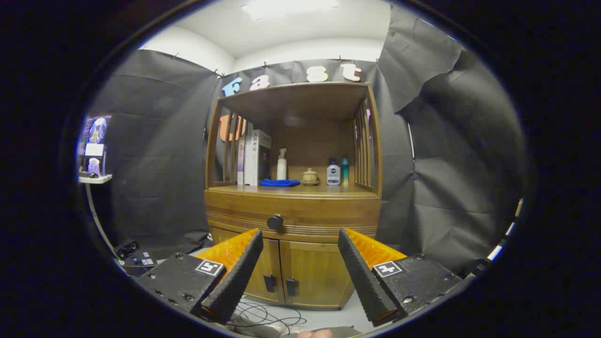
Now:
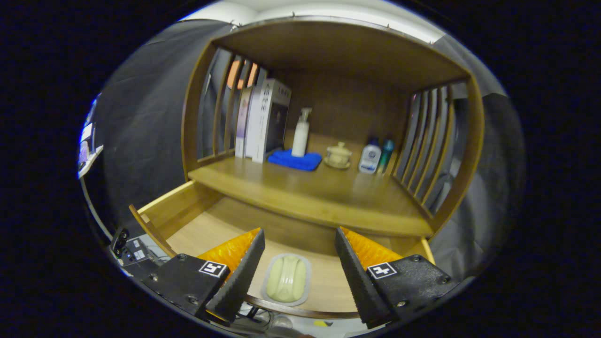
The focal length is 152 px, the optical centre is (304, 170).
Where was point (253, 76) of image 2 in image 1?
[244, 128]
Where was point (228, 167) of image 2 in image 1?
[235, 187]
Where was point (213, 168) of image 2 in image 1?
[225, 187]
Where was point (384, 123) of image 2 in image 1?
[338, 148]
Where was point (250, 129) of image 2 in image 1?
[247, 165]
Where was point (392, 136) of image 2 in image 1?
[347, 155]
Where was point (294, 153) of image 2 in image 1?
[278, 178]
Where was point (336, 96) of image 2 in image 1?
[301, 136]
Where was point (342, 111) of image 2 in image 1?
[307, 146]
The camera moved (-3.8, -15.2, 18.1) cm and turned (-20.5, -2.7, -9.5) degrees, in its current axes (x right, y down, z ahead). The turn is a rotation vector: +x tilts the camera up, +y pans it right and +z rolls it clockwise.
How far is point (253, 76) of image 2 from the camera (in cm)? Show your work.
Match in image 1: (244, 128)
Lens distortion: too large to triangulate
Estimated depth ≈ 38.6 cm
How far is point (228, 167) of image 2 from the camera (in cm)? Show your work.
Match in image 1: (235, 187)
Lens distortion: too large to triangulate
Estimated depth ≈ 34.5 cm
